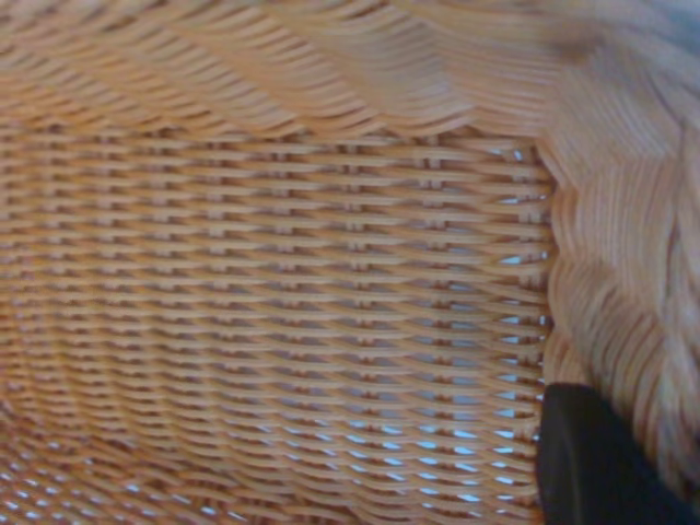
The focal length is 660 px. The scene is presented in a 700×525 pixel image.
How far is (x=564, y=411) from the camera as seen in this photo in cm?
11.3

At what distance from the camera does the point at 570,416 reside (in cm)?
11.1

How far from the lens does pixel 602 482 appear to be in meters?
0.092

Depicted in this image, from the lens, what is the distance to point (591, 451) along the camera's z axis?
101 mm
